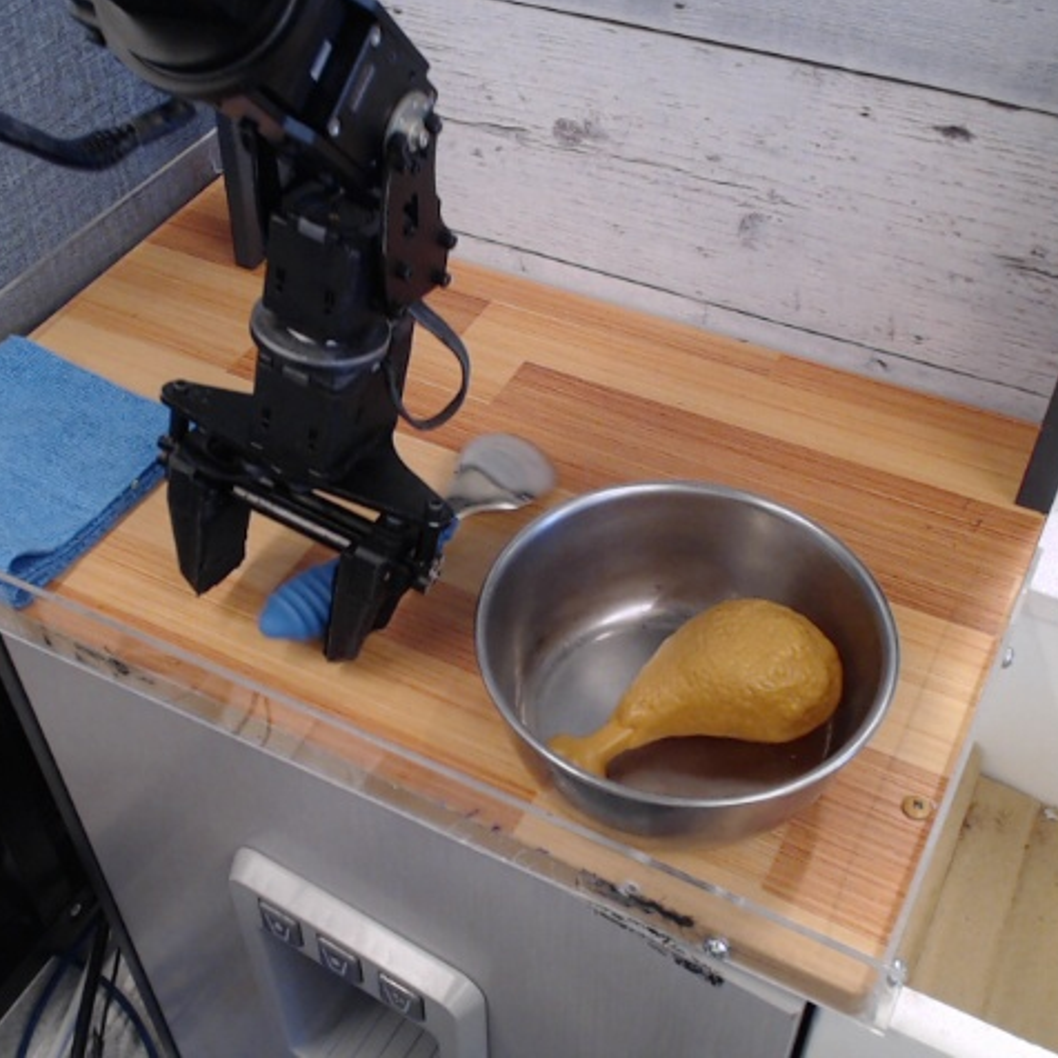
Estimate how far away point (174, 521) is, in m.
0.436
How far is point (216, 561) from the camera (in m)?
0.453
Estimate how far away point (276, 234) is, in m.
0.366
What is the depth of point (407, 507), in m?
0.400
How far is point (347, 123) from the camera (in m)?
0.317
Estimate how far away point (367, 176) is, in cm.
33.8
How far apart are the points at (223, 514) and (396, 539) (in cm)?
7.1
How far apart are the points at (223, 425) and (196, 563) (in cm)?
5.2
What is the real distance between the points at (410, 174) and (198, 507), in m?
0.136
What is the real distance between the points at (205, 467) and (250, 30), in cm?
18.6
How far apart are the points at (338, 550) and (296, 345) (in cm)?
7.4
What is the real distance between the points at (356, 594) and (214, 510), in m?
0.060
